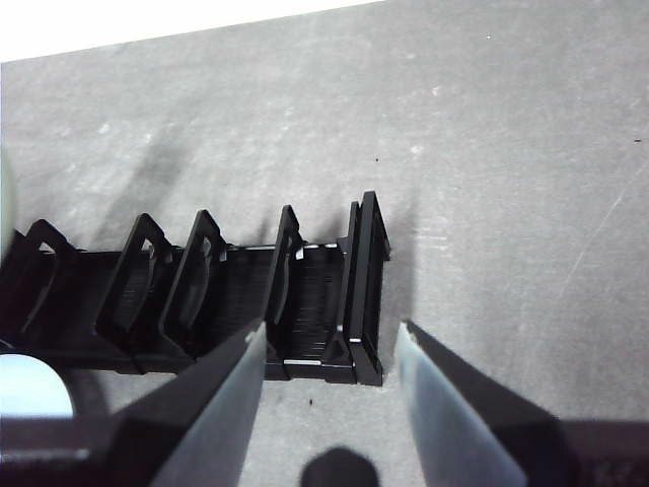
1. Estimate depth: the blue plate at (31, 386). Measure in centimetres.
It's about 39 centimetres away.
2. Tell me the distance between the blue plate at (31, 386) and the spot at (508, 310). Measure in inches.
Straight line: 15 inches.
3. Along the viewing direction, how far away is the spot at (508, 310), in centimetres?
That's 33 centimetres.
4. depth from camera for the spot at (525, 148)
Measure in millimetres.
412 millimetres.
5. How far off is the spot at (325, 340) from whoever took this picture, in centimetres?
34 centimetres, roughly.
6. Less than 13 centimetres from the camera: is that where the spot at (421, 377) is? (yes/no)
yes
